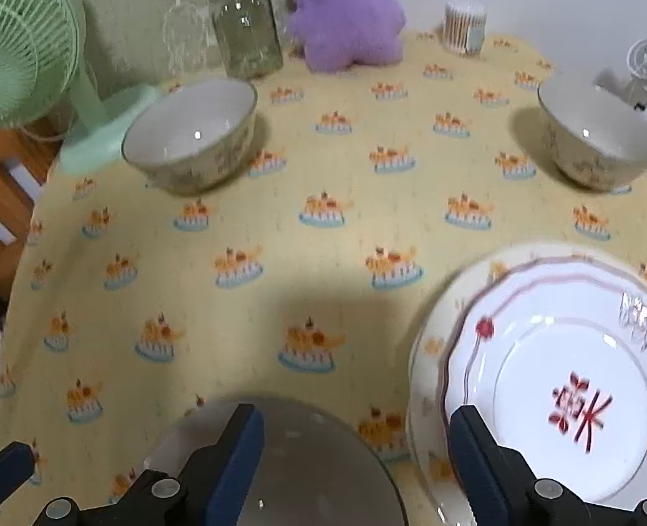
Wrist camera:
**Question:** Given the stacked plates at <577, 406> and the desk at <359, 238>, return the one farther from the camera.
**Answer:** desk

**Question:** Which of the surface at <395, 373> and the surface at <605, 518> is at the front, depth-wise?
**Answer:** surface at <605, 518>

**Question:** From this vantage point, how far off is the surface at <379, 349>? Answer in centimeters. Roughly is fine.
**Answer:** 24

**Question:** Which would the camera see as farther away: the surface at <119, 158> or the surface at <326, 309>?
**Answer:** surface at <119, 158>

**Question:** If I'm looking through this camera, how far away is the surface at <388, 67>? Answer in centimeters. Roughly is fine.
**Answer:** 43

**Question:** What is the depth value of the surface at <88, 130>? Answer in centimeters. Roughly is fine.
**Answer:** 42

